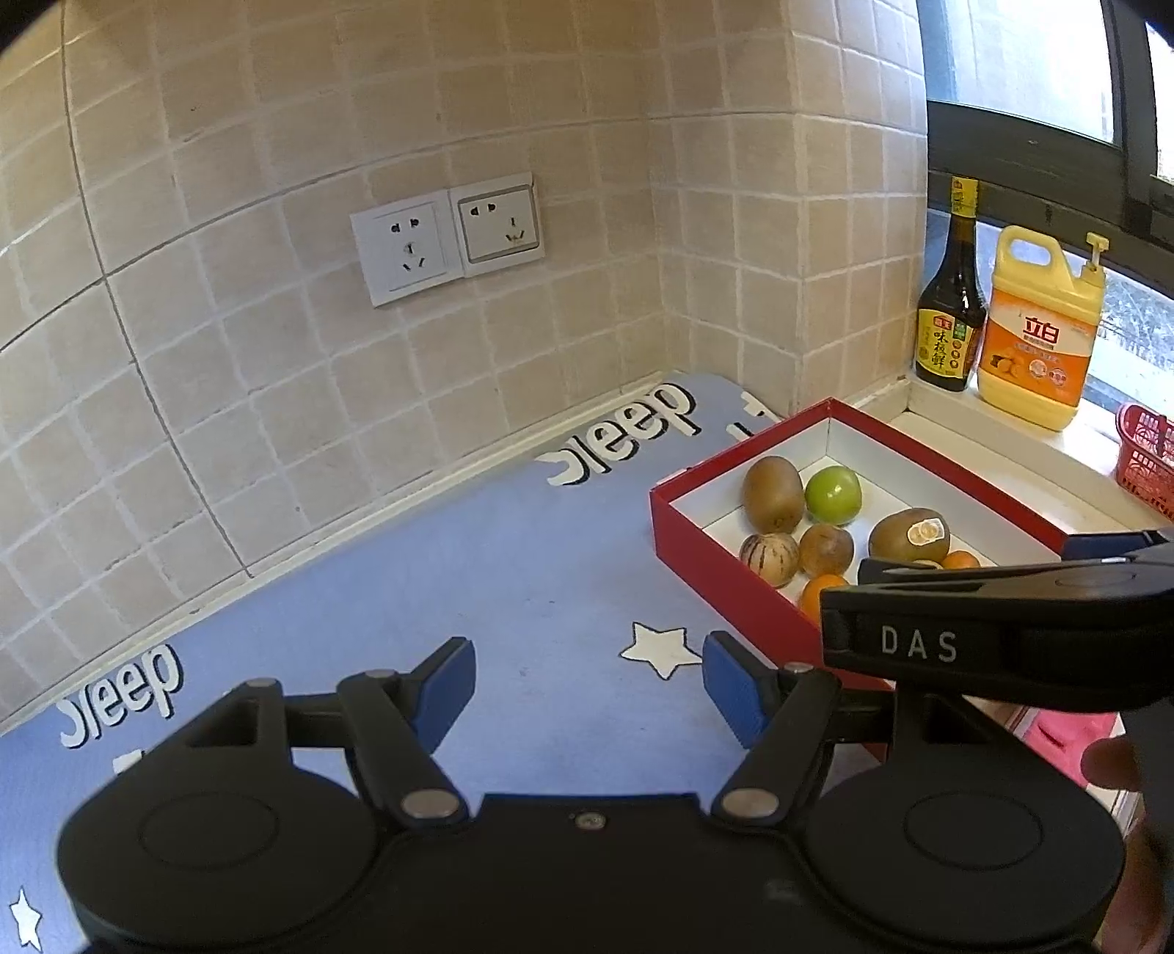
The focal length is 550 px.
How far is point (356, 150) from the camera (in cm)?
33.9
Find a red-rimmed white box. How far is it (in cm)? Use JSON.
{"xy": [915, 481], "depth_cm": 42.7}
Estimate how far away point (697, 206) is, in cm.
47.8
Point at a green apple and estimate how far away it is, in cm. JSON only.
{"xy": [833, 492], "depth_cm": 42.0}
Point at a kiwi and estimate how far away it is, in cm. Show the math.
Pixel: (772, 501)
Edge pixels: (741, 496), (804, 492)
Size in the image = √((804 − 741)² + (496 − 492)²) = 63 px
True size ≈ 5.1 cm
Distance = focal length × true size / size in the image = 550 × 5.1 / 63 = 44.5 cm
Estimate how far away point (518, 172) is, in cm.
42.5
